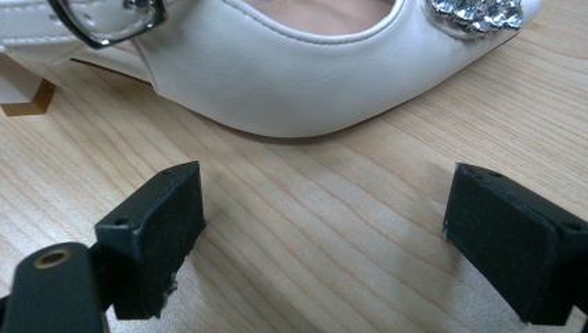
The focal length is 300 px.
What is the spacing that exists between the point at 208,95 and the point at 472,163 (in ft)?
0.32

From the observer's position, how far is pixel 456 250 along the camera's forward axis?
98mm

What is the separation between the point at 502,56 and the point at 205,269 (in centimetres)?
15.5

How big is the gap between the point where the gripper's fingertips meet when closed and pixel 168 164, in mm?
56

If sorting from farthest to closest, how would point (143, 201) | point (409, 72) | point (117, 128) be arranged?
point (117, 128) > point (409, 72) > point (143, 201)

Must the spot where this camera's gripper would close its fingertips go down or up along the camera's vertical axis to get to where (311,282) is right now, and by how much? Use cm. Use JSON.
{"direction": "down", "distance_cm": 2.8}

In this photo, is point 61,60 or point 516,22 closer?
point 61,60

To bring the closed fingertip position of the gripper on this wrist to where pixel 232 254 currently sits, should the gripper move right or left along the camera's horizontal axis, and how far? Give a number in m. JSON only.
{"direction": "left", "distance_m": 0.029}

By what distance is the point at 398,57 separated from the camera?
91mm

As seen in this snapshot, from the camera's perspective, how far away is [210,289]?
0.304 feet

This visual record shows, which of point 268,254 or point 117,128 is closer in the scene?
point 268,254

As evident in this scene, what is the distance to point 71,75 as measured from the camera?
13.2cm

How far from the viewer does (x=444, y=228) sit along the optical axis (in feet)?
0.32

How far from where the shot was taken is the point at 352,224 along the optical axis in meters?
0.10

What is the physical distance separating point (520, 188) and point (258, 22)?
0.247 feet

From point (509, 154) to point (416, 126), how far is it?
0.04 metres

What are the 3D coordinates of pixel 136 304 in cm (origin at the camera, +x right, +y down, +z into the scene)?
(-3.2, 2.8, 6.2)

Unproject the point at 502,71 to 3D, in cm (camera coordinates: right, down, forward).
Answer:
(9.4, -4.3, 13.3)

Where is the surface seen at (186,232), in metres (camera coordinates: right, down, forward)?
(-0.028, 0.017, 0.079)

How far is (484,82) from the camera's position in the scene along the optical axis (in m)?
0.13

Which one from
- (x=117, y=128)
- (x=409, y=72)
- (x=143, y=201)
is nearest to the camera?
(x=143, y=201)

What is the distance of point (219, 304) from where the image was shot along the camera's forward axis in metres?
0.09

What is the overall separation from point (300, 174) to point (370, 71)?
43 mm

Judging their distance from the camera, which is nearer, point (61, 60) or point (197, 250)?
point (61, 60)

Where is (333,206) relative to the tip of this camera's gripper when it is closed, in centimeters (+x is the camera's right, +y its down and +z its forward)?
(0.5, 0.5, -0.7)

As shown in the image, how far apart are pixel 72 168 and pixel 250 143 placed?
0.07 m

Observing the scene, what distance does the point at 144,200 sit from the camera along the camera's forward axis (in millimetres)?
66
